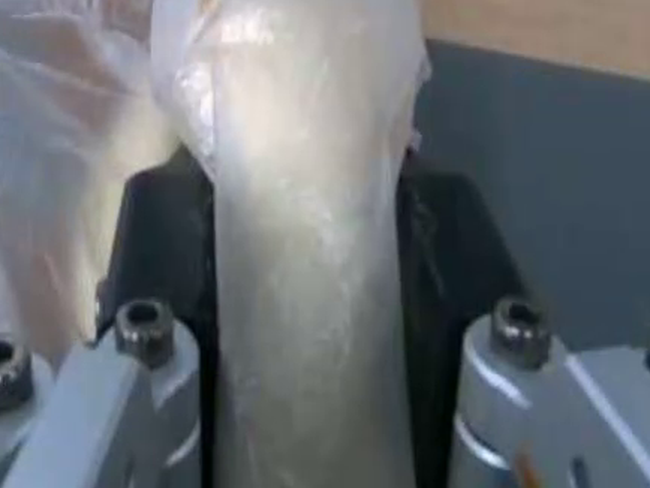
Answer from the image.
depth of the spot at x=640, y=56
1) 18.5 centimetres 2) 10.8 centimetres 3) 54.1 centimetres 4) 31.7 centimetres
1

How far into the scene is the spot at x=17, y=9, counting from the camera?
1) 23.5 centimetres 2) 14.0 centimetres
2

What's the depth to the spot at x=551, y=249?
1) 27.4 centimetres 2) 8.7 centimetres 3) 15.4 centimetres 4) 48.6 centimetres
3

